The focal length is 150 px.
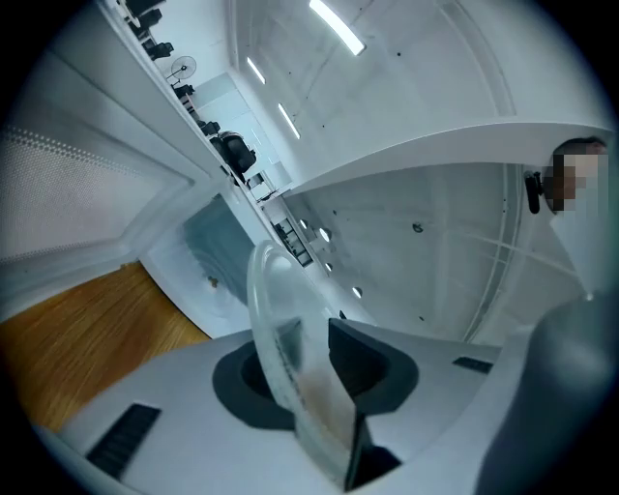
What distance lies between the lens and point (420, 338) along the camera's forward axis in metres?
0.06

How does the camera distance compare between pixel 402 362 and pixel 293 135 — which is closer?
pixel 402 362

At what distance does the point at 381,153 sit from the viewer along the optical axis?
1.08 m

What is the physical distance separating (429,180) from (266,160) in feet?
14.07

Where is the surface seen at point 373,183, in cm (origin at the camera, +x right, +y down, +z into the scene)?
(116.1, -119.7, 242.0)

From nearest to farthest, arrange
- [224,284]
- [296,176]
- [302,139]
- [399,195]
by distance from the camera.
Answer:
[224,284]
[399,195]
[302,139]
[296,176]

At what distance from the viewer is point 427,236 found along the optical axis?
208.0 cm

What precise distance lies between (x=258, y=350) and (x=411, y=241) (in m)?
3.08

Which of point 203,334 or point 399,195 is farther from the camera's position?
point 399,195

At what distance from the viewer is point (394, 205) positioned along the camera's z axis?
2.35 m

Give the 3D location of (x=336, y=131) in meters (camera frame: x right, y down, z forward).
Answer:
(0.509, -2.329, 2.409)

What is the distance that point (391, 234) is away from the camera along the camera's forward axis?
283.8 centimetres

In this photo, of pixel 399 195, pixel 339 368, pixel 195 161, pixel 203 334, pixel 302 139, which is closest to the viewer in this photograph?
pixel 339 368

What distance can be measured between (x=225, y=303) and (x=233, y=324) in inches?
2.36

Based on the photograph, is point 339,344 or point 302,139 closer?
point 339,344

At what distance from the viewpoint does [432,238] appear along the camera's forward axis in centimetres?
201.4

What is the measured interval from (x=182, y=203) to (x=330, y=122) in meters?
3.35

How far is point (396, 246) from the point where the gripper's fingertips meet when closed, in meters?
3.34

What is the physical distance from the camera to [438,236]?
6.224 feet

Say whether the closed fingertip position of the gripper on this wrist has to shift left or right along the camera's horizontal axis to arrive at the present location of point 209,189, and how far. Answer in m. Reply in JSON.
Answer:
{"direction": "left", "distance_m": 0.149}

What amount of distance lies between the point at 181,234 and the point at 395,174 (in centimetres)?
260.6

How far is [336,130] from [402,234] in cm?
244.1

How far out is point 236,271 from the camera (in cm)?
46.5

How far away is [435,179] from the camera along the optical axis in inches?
58.34

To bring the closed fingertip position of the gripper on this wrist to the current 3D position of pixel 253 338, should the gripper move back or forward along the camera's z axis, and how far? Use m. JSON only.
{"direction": "back", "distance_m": 0.036}

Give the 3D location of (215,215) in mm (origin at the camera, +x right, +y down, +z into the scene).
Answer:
(-286, -101, 389)

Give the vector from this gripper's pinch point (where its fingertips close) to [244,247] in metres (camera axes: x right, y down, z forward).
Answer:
(-0.224, -0.055, 0.343)
